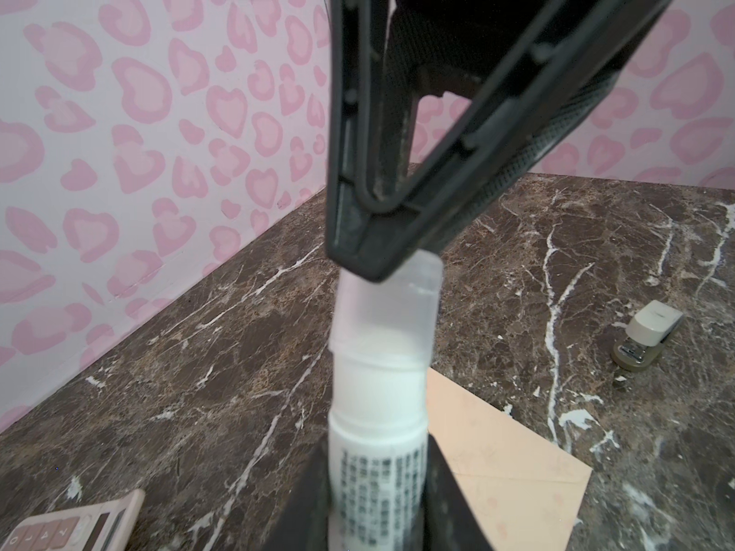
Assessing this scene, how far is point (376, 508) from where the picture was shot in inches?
2.65

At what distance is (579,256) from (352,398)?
404mm

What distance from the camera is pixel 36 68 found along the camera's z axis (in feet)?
1.152

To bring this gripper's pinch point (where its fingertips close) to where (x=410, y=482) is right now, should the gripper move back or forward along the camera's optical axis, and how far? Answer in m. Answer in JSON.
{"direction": "back", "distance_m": 0.025}

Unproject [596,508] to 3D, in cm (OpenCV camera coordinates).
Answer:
(15.5, 14.7, 20.4)

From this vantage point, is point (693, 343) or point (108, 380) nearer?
point (693, 343)

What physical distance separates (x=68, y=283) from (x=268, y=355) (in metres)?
0.288

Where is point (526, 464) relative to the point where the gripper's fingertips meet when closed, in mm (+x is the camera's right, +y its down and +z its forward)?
(117, 81, 133)

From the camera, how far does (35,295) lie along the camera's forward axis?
1.276 ft

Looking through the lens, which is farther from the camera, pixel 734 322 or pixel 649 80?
pixel 649 80

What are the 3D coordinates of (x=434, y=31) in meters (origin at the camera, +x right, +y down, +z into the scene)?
(0.020, -0.069, 0.093)

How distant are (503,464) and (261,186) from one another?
559 millimetres

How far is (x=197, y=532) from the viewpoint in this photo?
24.6 centimetres

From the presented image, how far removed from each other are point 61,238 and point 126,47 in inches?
9.60

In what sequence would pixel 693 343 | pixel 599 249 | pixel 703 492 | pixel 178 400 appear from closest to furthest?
pixel 703 492, pixel 693 343, pixel 178 400, pixel 599 249

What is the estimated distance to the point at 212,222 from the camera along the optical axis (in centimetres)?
53.9

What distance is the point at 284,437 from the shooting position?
28.7cm

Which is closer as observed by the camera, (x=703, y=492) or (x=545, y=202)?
(x=703, y=492)

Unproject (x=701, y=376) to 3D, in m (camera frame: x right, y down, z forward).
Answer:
(0.276, 0.078, 0.248)

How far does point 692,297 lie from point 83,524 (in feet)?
1.876

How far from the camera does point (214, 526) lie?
0.246 m

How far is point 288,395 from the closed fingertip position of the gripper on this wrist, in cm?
24.7

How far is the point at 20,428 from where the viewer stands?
14.24 inches

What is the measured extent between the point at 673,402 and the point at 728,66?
0.445 meters

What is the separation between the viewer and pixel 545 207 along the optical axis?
0.457 m

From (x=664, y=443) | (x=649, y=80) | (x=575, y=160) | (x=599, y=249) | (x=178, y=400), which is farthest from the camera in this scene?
(x=575, y=160)

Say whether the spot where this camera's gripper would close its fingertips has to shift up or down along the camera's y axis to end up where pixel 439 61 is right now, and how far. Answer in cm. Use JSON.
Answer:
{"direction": "up", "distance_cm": 11.2}
